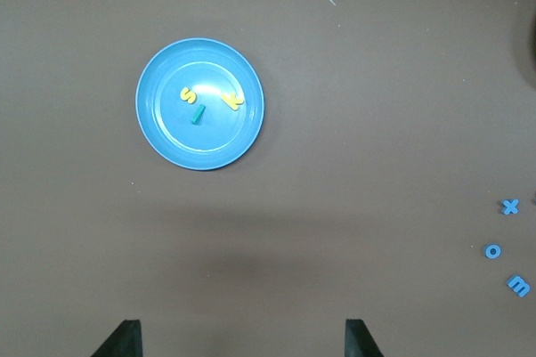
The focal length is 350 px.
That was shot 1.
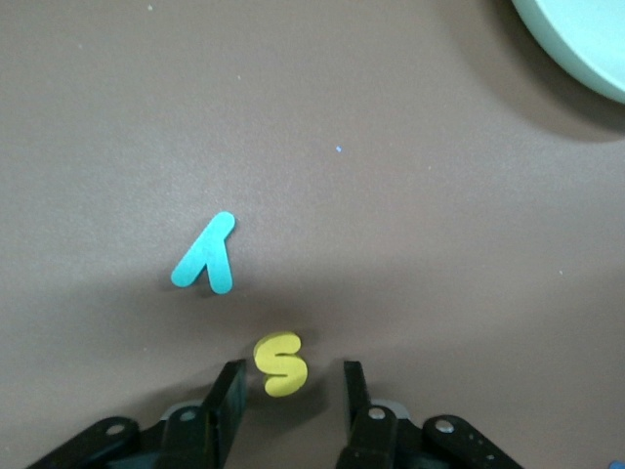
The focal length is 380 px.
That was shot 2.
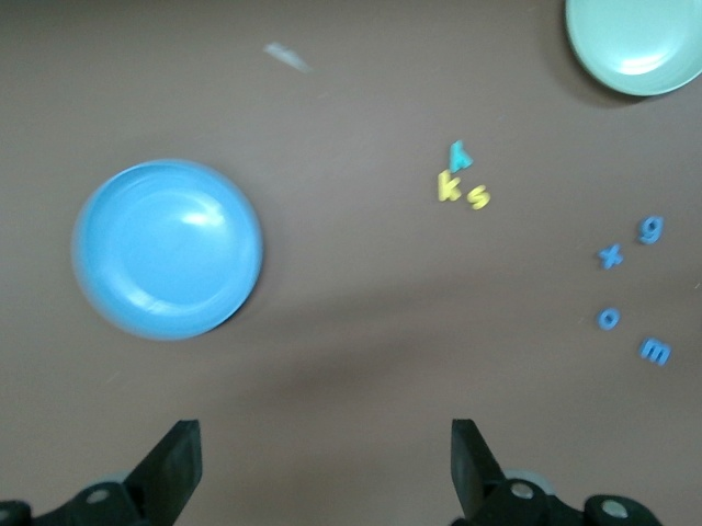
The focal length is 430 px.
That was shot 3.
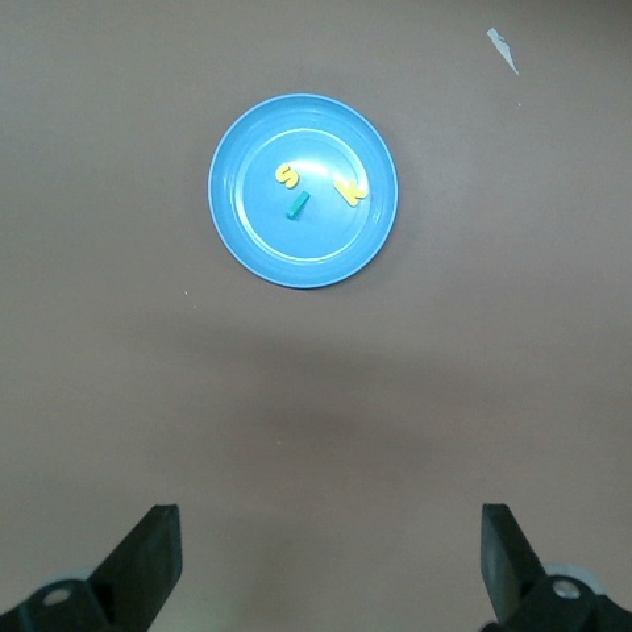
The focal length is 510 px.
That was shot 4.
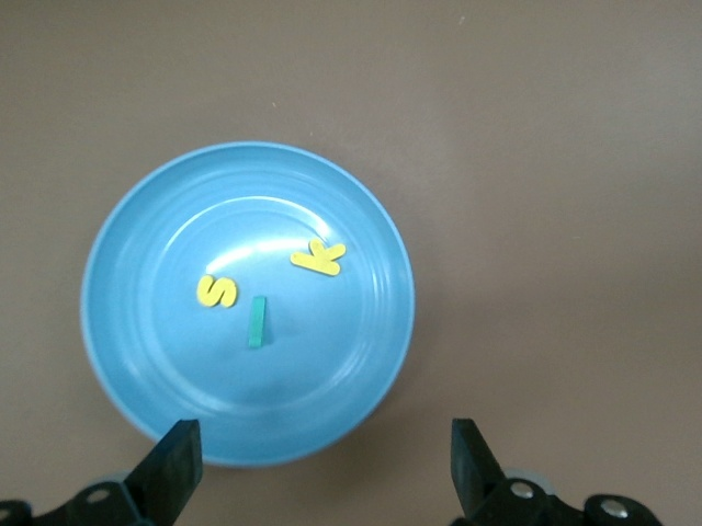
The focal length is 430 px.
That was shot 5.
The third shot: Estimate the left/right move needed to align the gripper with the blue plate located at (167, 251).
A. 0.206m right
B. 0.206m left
B
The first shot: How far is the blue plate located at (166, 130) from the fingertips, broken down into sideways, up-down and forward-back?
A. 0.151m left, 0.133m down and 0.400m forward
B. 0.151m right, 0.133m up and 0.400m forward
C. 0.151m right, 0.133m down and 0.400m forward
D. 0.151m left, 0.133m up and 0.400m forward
D
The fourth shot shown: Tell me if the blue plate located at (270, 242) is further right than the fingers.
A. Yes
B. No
B
